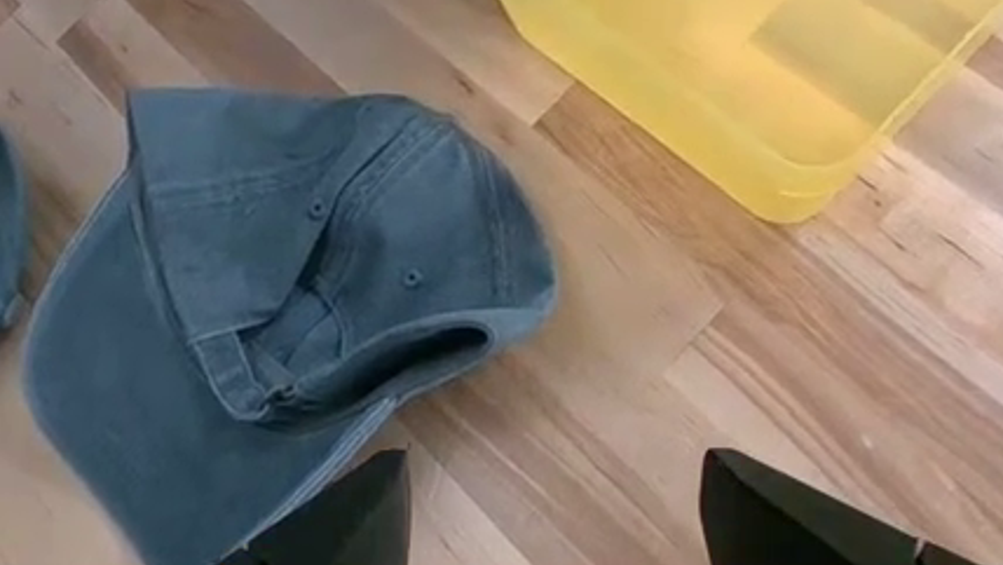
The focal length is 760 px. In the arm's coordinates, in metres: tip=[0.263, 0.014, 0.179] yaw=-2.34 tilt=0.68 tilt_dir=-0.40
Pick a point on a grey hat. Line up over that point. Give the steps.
Grey hat: at (303, 268)
Where the gripper would land: (667, 530)
Gap right in the picture ≈ -0.150 m
Gap up in the picture ≈ 0.113 m
Picture right, in the arm's axes = (cos(yaw), sin(yaw)) = (cos(-2.34), sin(-2.34)) = (-0.696, -0.718)
Picture up, in the arm's axes = (-sin(yaw), cos(yaw)) = (0.718, -0.696)
Move = gap right · picture right + gap up · picture up = -0.150 · (-0.696, -0.718) + 0.113 · (0.718, -0.696) = (0.186, 0.029) m
New position = tip + move = (0.263, 0.014) + (0.186, 0.029) = (0.449, 0.043) m
Distance to move = √(0.186² + 0.029²) = 0.188 m
Lined up before the move (within 0.02 m)? 0.188 ≥ 0.02, so no
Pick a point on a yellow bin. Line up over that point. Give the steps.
Yellow bin: at (767, 38)
Where the gripper would land: (667, 530)
Gap right in the picture ≈ 0.054 m
Gap up in the picture ≈ 0.209 m
Picture right, in the arm's axes = (cos(yaw), sin(yaw)) = (cos(-2.34), sin(-2.34)) = (-0.696, -0.718)
Picture up, in the arm's axes = (-sin(yaw), cos(yaw)) = (0.718, -0.696)
Move = gap right · picture right + gap up · picture up = 0.054 · (-0.696, -0.718) + 0.209 · (0.718, -0.696) = (0.112, -0.184) m
New position = tip + move = (0.263, 0.014) + (0.112, -0.184) = (0.375, -0.170) m
Distance to move = √(0.112² + (-0.184)²) = 0.215 m
Lined up before the move (within 0.02 m)? 0.215 ≥ 0.02, so no
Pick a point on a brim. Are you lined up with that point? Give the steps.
Brim: at (198, 477)
Where the gripper would land: (667, 530)
Gap right in the picture ≈ -0.193 m
Gap up in the picture ≈ 0.022 m
Picture right, in the arm's axes = (cos(yaw), sin(yaw)) = (cos(-2.34), sin(-2.34)) = (-0.696, -0.718)
Picture up, in the arm's axes = (-sin(yaw), cos(yaw)) = (0.718, -0.696)
Move = gap right · picture right + gap up · picture up = -0.193 · (-0.696, -0.718) + 0.022 · (0.718, -0.696) = (0.150, 0.123) m
New position = tip + move = (0.263, 0.014) + (0.150, 0.123) = (0.413, 0.137) m
Distance to move = √(0.150² + 0.123²) = 0.194 m
Lined up (within 0.02 m)? 0.194 ≥ 0.02, so no
